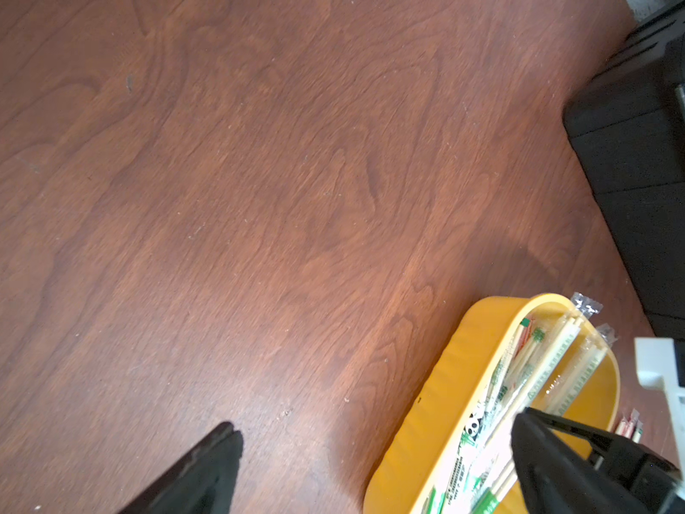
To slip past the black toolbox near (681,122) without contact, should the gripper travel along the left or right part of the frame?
Left.

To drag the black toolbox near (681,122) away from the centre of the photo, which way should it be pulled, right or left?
Right.

